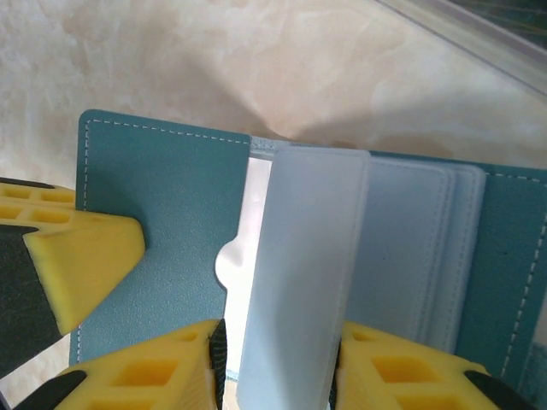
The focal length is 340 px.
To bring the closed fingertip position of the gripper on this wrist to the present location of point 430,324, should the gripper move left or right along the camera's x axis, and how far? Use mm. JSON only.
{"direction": "right", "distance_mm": 40}

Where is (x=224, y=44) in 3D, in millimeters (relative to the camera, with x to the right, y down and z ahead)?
(-22, -72, 147)

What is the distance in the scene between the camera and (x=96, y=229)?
0.10 m

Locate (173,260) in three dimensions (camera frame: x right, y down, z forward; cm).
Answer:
(-3.9, 2.0, 12.9)

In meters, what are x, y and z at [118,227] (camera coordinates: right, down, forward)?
(-0.052, 0.006, 0.113)

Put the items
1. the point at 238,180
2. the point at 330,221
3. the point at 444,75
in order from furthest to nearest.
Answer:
the point at 238,180
the point at 444,75
the point at 330,221

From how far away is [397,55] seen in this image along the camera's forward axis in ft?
0.35

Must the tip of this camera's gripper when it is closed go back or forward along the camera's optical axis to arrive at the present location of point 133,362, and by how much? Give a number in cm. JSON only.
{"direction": "back", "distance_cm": 2.4}

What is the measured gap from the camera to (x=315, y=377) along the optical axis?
79 millimetres

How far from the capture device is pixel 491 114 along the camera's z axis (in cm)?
9.4

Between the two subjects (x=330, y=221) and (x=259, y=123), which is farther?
(x=259, y=123)

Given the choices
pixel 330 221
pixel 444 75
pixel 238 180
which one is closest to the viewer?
pixel 330 221

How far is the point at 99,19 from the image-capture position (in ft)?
0.66

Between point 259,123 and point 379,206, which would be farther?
point 259,123

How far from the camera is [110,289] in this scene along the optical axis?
0.11 meters

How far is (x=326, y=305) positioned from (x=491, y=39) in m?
0.09

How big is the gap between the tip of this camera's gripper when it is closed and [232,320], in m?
0.05

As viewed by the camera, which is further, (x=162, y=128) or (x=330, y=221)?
(x=162, y=128)

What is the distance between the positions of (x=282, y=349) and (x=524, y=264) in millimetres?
67

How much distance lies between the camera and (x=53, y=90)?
0.23 metres

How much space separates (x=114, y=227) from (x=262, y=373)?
0.07m

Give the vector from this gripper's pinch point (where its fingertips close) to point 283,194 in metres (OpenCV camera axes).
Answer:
(0.002, -0.039, 0.004)

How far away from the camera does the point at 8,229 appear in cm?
9.0

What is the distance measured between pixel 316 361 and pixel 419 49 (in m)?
0.10

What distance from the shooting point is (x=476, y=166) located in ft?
0.28

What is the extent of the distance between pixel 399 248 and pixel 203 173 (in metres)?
0.07

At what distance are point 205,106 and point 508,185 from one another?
0.12 meters
